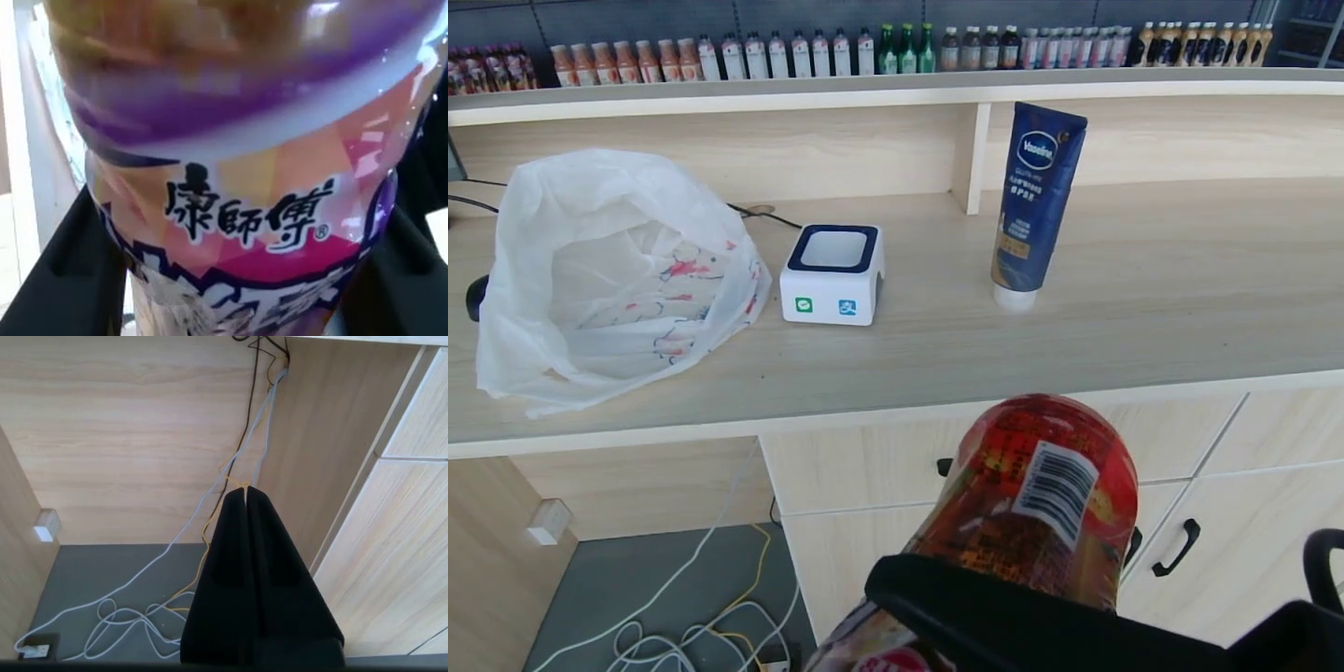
the spot at pixel (72, 229) depth (from camera) (inches) = 3.5
Euclidean the spot at pixel (185, 237)–the spot at pixel (247, 294) (inches) = 0.6
estimated depth of the spot at pixel (247, 294) (inches) = 3.0
the spot at pixel (185, 237) distance from viewpoint (inches) = 2.8
nearer to lens (the spot at pixel (158, 270) / the spot at pixel (36, 207)) = spot at pixel (158, 270)
